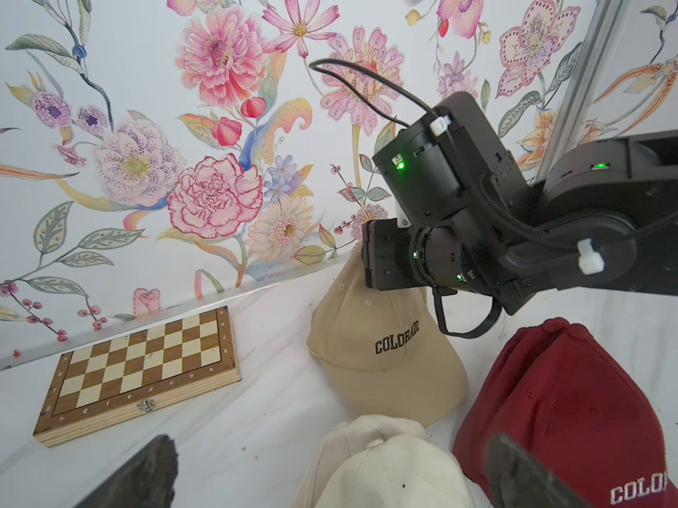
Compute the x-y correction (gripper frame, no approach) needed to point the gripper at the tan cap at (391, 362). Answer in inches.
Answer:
right 3.1 in, down 7.9 in
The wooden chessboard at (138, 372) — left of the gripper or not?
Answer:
yes
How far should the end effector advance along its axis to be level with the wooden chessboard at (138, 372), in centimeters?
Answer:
26.1 cm
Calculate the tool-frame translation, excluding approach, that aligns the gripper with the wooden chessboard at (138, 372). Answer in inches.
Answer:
left 10.3 in, down 8.4 in
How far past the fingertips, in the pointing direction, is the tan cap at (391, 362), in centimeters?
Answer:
26.6 cm
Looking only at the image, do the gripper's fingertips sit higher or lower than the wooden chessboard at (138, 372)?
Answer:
lower
